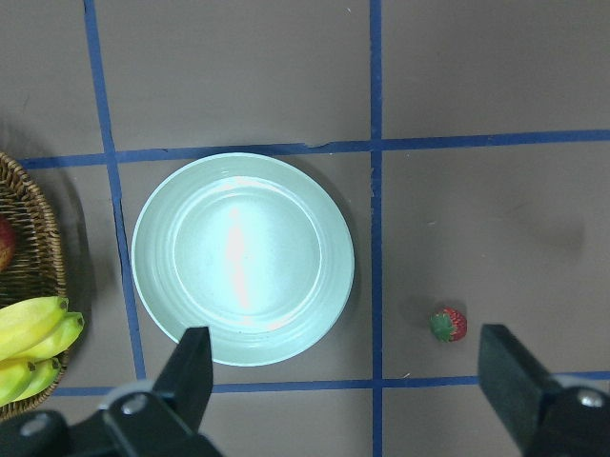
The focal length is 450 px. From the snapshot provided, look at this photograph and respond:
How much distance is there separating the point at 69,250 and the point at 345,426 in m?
0.326

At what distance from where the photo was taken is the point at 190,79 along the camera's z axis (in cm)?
38.7

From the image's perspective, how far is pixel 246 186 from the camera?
0.398m

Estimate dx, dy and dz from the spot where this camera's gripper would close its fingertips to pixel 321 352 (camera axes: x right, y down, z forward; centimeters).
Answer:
(-0.2, 8.7, 28.4)

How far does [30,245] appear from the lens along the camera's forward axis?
417 millimetres

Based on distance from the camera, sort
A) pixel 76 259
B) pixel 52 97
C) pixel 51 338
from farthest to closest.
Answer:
pixel 76 259
pixel 52 97
pixel 51 338

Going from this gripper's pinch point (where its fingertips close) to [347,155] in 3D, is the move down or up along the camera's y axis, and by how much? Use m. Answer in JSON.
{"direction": "up", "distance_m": 0.102}

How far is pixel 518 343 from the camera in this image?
0.420 ft

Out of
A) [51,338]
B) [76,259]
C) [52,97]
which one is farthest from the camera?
[76,259]

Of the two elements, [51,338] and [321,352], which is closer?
[51,338]

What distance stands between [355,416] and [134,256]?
0.272 m

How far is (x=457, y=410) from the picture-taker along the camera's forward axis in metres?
0.456

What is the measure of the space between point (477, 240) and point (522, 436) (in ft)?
1.053

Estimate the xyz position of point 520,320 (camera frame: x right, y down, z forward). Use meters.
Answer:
(0.202, 0.091, 0.432)

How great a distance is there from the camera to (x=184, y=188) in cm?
39.3

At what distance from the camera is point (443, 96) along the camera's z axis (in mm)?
385

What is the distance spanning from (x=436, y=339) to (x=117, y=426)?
38.8 cm

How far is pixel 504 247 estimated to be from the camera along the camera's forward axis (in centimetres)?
41.5

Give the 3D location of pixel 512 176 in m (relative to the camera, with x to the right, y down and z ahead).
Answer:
(0.179, -0.045, 0.400)

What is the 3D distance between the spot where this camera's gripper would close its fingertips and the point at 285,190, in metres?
0.250

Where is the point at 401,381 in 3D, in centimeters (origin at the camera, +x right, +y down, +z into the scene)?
(9.0, 15.6, 45.0)

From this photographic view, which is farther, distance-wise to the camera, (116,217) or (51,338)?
(116,217)

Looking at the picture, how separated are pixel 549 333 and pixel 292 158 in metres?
0.302

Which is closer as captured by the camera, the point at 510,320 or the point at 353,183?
the point at 353,183

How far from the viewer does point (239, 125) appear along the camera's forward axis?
15.53 inches

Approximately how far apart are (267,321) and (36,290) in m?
0.225

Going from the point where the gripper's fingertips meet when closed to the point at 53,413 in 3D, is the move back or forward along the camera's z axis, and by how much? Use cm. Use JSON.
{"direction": "back", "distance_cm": 6.1}
